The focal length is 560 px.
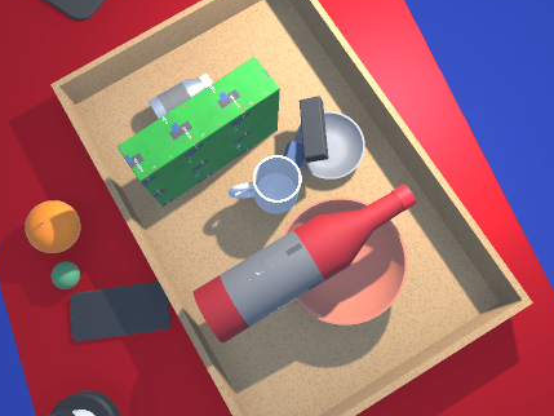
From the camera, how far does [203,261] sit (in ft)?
2.683

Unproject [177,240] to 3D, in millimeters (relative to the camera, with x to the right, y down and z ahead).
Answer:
(-147, 48, 823)

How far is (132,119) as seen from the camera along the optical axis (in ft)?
2.814

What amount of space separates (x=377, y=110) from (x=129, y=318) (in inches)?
18.39

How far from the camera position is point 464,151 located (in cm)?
86.1

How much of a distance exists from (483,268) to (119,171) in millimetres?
544

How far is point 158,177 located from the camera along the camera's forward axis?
0.703 metres

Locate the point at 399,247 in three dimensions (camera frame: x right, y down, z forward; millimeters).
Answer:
(166, 53, 782)

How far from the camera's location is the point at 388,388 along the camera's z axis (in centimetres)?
72.1

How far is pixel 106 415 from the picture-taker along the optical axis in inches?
29.28

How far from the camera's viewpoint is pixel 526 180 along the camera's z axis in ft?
5.877

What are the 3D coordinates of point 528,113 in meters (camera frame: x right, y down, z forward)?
(0.796, -0.303, 1.834)

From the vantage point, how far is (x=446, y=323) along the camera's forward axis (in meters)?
0.809

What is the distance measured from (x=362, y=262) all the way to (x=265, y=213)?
0.513 feet

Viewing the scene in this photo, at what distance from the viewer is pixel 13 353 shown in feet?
5.432
